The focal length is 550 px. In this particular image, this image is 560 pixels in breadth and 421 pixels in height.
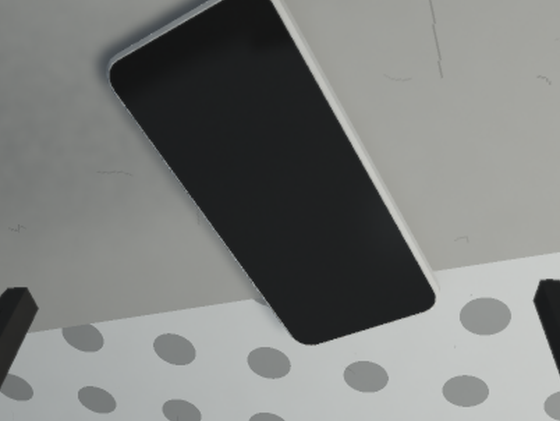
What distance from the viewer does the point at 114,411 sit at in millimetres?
333

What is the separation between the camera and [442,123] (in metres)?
0.198

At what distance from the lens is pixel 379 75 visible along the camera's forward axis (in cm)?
19.4

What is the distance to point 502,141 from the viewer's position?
0.197 meters

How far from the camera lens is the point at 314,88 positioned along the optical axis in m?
0.193

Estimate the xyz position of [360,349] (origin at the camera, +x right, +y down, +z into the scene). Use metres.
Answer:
(0.039, 0.067, 0.269)

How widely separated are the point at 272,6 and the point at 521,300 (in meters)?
0.161

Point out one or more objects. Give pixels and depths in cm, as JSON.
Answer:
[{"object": "phone", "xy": [275, 165], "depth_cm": 21.3}]

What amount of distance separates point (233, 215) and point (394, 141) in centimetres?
7.3

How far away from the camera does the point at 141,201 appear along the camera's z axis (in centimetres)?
24.6

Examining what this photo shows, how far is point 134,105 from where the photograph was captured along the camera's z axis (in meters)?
0.212

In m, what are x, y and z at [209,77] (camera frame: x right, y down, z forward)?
(-0.025, -0.048, 0.199)

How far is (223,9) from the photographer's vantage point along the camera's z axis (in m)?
0.185

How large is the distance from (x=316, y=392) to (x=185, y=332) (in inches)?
2.91
